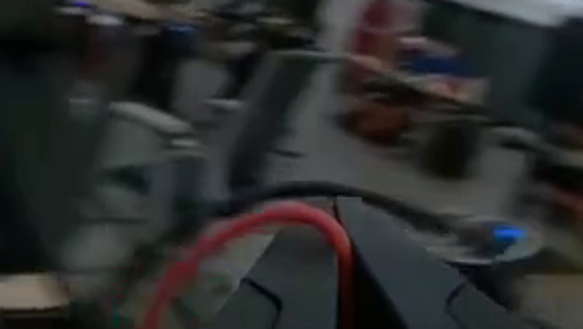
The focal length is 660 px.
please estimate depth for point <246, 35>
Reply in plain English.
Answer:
The camera sees point <246, 35> at a depth of 4.47 metres.
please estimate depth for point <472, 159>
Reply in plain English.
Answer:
The camera sees point <472, 159> at a depth of 5.01 metres.
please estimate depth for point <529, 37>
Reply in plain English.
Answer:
The camera sees point <529, 37> at a depth of 4.72 metres.
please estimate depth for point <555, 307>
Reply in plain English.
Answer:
The camera sees point <555, 307> at a depth of 2.89 metres.
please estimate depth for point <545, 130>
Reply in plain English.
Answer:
The camera sees point <545, 130> at a depth of 2.69 metres.
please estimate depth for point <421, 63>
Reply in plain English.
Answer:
The camera sees point <421, 63> at a depth of 5.01 metres.
